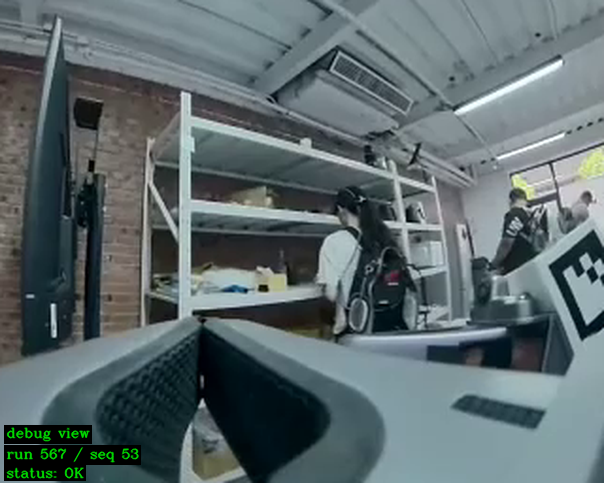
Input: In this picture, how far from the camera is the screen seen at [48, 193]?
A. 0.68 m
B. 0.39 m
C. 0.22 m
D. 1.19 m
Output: B
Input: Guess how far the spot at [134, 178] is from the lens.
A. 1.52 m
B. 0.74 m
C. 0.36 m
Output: A
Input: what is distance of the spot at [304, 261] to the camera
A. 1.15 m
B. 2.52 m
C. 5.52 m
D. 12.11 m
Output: B
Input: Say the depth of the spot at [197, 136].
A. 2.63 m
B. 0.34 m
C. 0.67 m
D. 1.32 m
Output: D
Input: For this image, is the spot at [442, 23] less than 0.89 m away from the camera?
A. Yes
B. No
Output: B
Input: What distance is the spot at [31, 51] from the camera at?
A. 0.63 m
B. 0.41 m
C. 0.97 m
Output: C
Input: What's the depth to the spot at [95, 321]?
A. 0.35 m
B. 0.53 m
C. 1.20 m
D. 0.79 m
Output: D
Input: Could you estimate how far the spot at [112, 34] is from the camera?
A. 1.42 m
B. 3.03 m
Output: A
